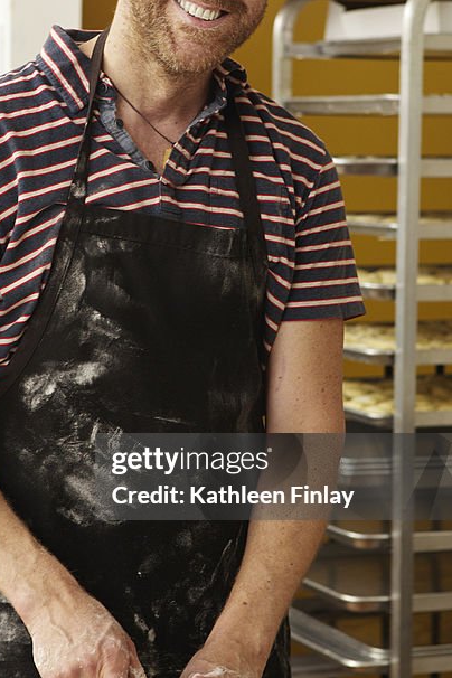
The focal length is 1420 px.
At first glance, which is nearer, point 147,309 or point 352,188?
point 147,309

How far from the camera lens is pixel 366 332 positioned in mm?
3433

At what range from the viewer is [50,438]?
1840 mm

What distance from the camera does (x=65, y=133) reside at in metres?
1.84

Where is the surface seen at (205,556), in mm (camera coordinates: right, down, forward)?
(-28, 295, 1937)

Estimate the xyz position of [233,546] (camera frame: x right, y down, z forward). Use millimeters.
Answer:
(10, 286, 1971)

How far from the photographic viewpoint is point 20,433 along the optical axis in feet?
6.04

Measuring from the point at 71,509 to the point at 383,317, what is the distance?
106 inches

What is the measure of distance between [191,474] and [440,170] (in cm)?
146

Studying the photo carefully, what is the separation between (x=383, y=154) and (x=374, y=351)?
1.37 metres

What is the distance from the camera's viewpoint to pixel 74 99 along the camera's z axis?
73.1 inches

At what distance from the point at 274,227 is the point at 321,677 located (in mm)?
1782

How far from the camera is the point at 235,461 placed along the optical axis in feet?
6.31

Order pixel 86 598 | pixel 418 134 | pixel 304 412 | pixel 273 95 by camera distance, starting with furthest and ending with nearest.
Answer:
pixel 273 95 > pixel 418 134 > pixel 304 412 > pixel 86 598

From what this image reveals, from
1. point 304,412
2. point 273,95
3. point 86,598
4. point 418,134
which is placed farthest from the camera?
point 273,95

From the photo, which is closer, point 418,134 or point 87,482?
point 87,482

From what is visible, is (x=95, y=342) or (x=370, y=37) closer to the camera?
(x=95, y=342)

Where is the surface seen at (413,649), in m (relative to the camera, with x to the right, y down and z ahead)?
(0.42, 0.70, 3.23)

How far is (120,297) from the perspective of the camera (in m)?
1.86

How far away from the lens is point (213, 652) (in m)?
1.73

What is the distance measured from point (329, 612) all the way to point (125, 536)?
5.96 ft

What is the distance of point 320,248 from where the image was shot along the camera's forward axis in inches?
78.2

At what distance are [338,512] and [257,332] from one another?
150 centimetres
